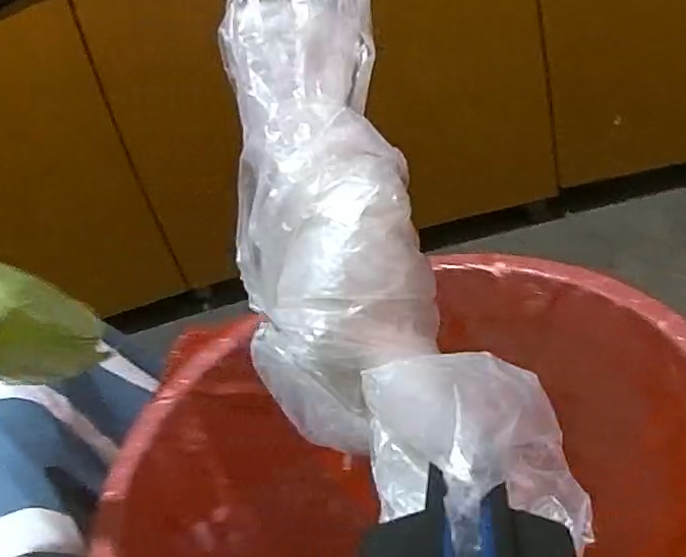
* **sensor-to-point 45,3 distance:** 90.8 cm.
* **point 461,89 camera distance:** 102.9 cm.
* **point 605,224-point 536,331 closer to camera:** Point 536,331.
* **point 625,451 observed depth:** 28.6 cm.
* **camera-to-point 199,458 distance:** 30.1 cm.
